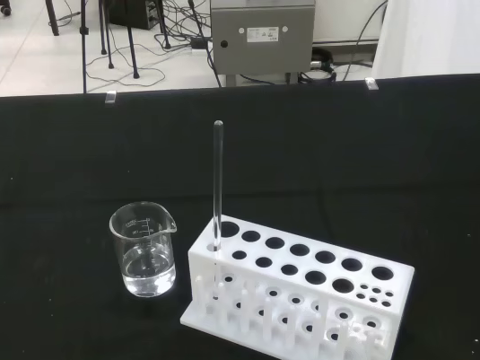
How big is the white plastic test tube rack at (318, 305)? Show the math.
Real size: about 22.7 cm
Edges: (190, 274), (397, 331)
Size in pixels = sqrt((397 - 190)^2 + (331 - 274)^2) = 215 px
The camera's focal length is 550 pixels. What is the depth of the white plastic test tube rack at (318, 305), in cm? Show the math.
Distance from the camera = focal length * real size / size in pixels = 550 * 22.7 / 215 = 58.1 cm
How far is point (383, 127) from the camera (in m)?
0.944
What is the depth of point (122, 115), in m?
1.000
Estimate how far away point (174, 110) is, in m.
1.009
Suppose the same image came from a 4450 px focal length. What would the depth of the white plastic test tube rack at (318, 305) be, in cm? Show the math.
Distance from the camera = focal length * real size / size in pixels = 4450 * 22.7 / 215 = 469.8 cm
